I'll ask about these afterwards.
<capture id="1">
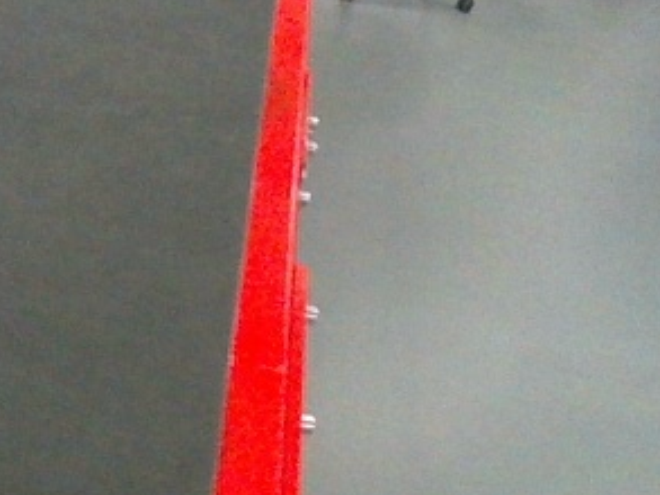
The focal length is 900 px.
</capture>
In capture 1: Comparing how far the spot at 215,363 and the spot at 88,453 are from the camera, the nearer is the spot at 88,453.
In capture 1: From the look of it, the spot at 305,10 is 857 mm from the camera.
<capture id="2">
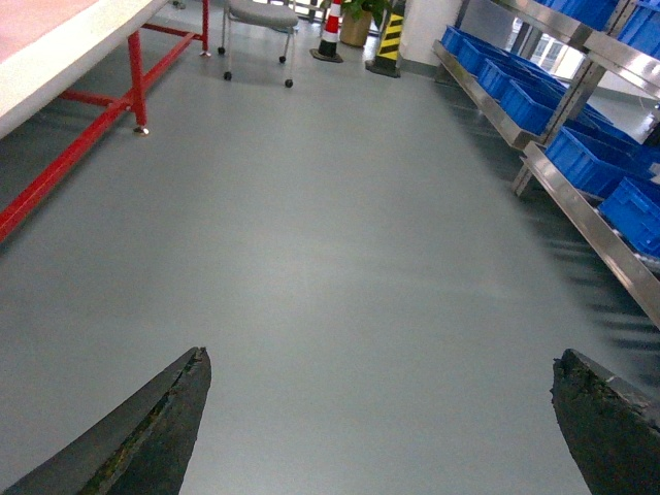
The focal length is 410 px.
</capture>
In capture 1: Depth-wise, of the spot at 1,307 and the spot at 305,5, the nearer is the spot at 1,307.
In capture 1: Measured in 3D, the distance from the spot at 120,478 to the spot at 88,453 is 19 mm.
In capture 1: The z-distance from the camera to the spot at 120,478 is 382 mm.
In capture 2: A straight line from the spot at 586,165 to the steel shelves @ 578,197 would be 167 mm long.
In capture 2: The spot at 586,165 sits 1875 mm from the camera.
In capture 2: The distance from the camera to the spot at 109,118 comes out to 1925 mm.
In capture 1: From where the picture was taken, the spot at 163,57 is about 722 mm away.
